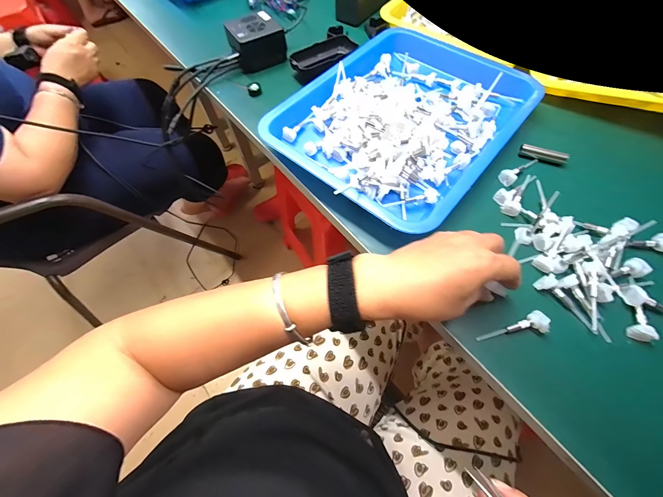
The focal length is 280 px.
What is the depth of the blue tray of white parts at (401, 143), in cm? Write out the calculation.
Opposite edges: (454, 46), (335, 194)
Real size ≈ 25.4 cm
Size in pixels = sqrt((454 - 335)^2 + (194 - 46)^2) = 190 px
Distance = focal length * real size / size in pixels = 280 * 25.4 / 190 = 37.4 cm
